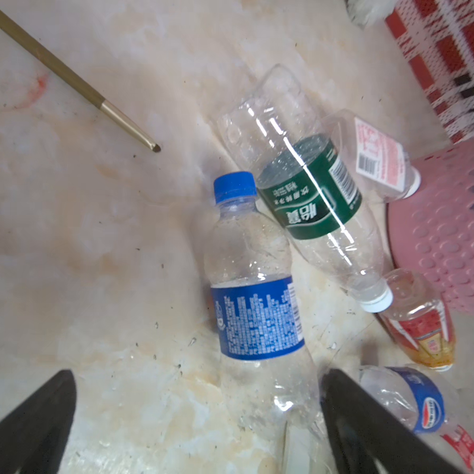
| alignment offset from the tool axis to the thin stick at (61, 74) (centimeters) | left 8, then up 10 |
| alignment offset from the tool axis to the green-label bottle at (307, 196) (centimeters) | right 8, then up 2 |
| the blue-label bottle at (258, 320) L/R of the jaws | right |
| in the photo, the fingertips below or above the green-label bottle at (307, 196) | below |
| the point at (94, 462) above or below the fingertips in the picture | below |
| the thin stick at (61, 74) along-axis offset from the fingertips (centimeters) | 12 |
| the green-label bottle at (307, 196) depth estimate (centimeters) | 20 |
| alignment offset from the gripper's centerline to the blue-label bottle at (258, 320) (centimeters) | right 4, then down 3 |
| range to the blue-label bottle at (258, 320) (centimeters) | 16 |
